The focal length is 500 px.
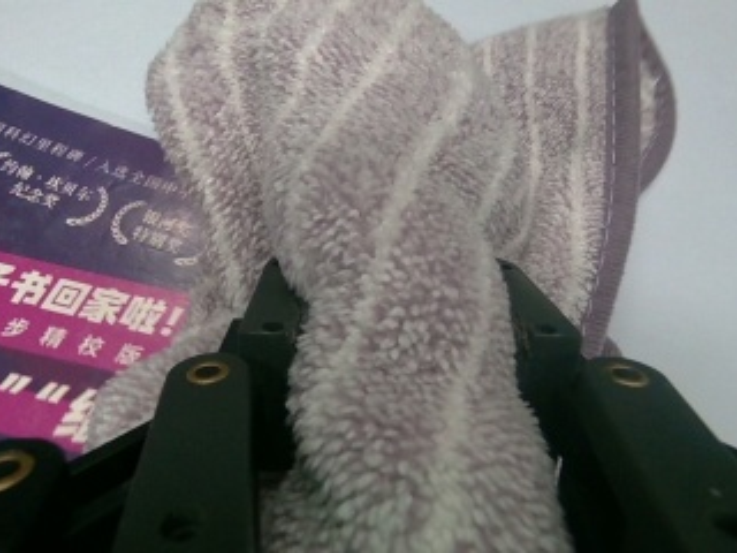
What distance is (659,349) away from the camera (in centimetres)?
13.8

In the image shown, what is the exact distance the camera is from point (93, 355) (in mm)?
116

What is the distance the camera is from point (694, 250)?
154 mm

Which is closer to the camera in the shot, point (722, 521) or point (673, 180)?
point (722, 521)

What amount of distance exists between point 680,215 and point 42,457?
0.175m

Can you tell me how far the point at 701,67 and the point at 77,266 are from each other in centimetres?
22.7

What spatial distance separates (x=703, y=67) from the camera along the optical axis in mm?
195

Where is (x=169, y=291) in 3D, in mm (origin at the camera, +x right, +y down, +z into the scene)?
(-51, 4, 126)

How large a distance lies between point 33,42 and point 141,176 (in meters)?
0.084

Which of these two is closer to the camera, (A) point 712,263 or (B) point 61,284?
(B) point 61,284

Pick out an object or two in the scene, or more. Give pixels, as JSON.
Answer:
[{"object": "striped towel", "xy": [401, 231]}]

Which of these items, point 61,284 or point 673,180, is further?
point 673,180

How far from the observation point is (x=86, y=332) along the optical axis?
0.388ft

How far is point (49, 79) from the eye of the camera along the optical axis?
0.164 meters

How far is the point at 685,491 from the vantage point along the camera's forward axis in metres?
0.050

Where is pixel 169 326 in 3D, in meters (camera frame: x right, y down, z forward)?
(-0.049, 0.012, 0.121)

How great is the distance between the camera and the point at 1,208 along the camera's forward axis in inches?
5.13

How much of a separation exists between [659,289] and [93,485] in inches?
5.81
